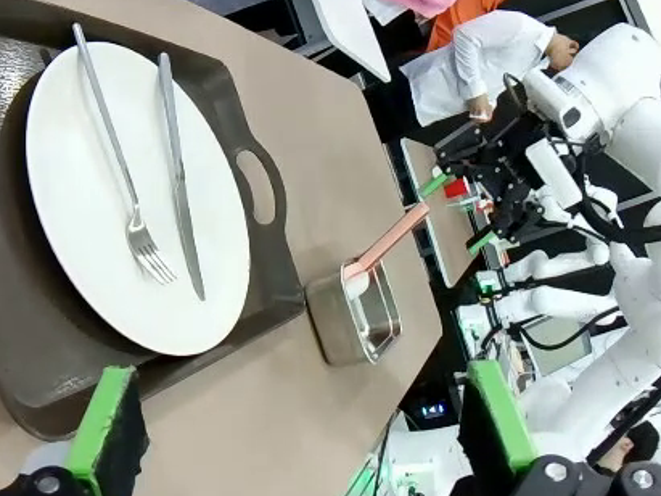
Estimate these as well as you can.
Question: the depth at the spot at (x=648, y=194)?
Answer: approx. 4.483 metres

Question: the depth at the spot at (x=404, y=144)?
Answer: approx. 2.247 metres

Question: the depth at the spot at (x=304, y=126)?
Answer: approx. 0.867 metres

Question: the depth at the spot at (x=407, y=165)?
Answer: approx. 2.218 metres

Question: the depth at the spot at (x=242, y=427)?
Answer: approx. 0.493 metres

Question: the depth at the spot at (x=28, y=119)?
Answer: approx. 0.330 metres

